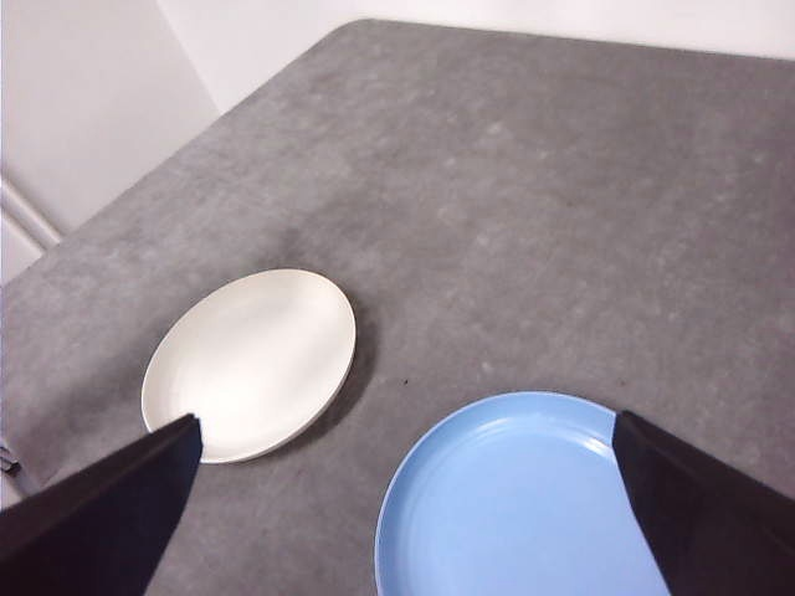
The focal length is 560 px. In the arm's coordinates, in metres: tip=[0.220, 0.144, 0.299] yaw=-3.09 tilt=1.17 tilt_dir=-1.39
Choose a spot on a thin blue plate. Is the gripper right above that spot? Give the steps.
Thin blue plate: pixel (506, 502)
Spot straight below the gripper: below the picture
Gap right in the picture ≈ -0.010 m
Gap up in the picture ≈ 0.102 m
Picture right, in the arm's axes = (cos(yaw), sin(yaw)) = (cos(-3.09), sin(-3.09)) = (-0.999, -0.052)
Picture up, in the arm's axes = (-sin(yaw), cos(yaw)) = (0.052, -0.999)
Move = gap right × picture right + gap up × picture up = -0.010 × (-0.999, -0.052) + 0.102 × (0.052, -0.999) = (0.015, -0.101) m
New position = tip + move = (0.220, 0.144) + (0.015, -0.101) = (0.235, 0.043) m
Length of the move = √(0.015² + (-0.101)²) = 0.102 m
Lined up (within 0.02 m)? 0.102 ≥ 0.02, so no
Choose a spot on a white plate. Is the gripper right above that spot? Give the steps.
White plate: pixel (255, 360)
Spot straight below the gripper: below the picture
Gap right in the picture ≈ -0.221 m
Gap up in the picture ≈ 0.255 m
Picture right, in the arm's axes = (cos(yaw), sin(yaw)) = (cos(-3.09), sin(-3.09)) = (-0.999, -0.052)
Picture up, in the arm's axes = (-sin(yaw), cos(yaw)) = (0.052, -0.999)
Move = gap right × picture right + gap up × picture up = -0.221 × (-0.999, -0.052) + 0.255 × (0.052, -0.999) = (0.234, -0.243) m
New position = tip + move = (0.220, 0.144) + (0.234, -0.243) = (0.454, -0.099) m
Length of the move = √(0.234² + (-0.243)²) = 0.337 m
Lined up (within 0.02 m)? 0.337 ≥ 0.02, so no
